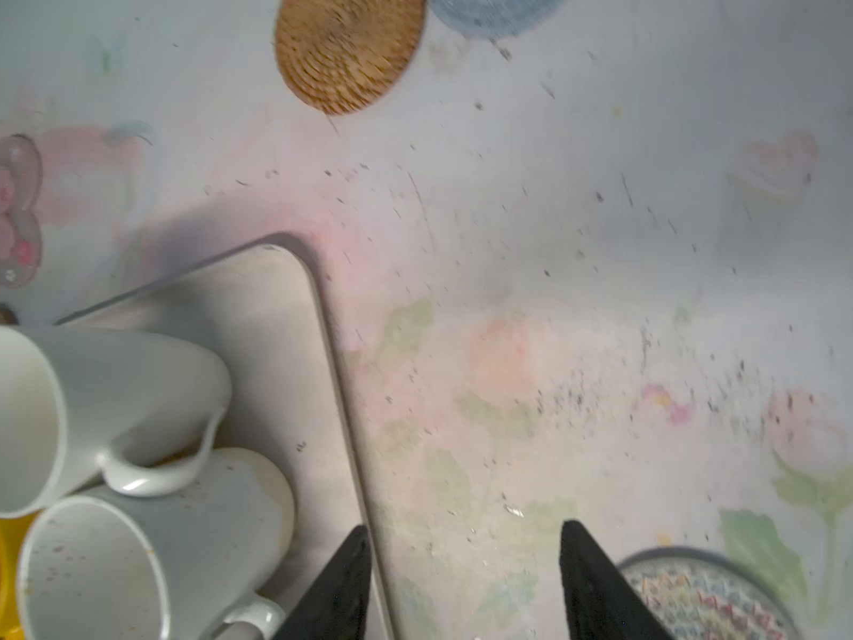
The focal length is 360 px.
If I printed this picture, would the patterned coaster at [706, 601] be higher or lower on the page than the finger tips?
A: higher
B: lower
B
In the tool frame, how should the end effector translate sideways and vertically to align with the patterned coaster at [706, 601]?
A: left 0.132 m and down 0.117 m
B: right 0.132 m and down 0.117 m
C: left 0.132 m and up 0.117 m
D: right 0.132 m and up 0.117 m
B
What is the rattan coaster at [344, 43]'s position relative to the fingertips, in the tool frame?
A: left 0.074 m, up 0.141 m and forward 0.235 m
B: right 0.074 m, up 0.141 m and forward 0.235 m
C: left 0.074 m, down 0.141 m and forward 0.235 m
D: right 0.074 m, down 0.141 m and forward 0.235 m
A
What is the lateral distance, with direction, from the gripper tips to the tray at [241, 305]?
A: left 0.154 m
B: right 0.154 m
A
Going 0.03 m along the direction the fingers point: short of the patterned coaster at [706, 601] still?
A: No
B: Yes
B
